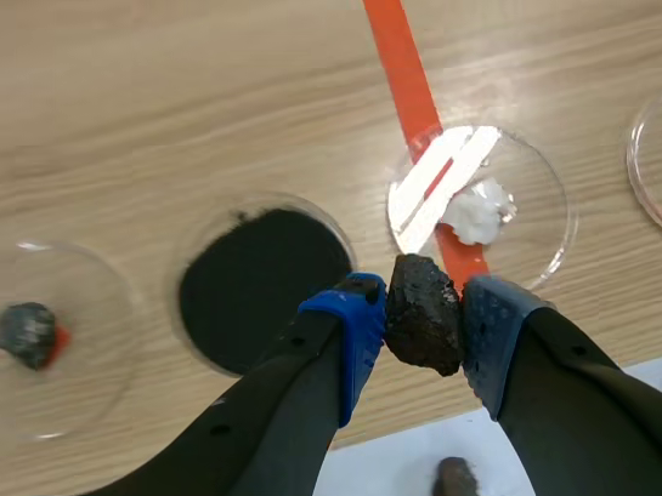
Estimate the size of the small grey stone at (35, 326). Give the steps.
Real size ≈ 2.5 cm
Endpoints: (15, 358), (47, 308)
Size in pixels = √((47 − 15)² + (358 − 308)²) = 59 px
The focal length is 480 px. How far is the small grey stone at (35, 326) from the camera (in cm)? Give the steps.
Depth = focal length × real size / size in pixels = 480 × 2.5 / 59 = 20.3 cm
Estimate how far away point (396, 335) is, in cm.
13.4
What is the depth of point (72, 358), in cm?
22.2
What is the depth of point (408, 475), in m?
0.215
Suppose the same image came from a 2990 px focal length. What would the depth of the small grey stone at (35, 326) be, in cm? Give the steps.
Depth = focal length × real size / size in pixels = 2990 × 2.5 / 59 = 126.7 cm
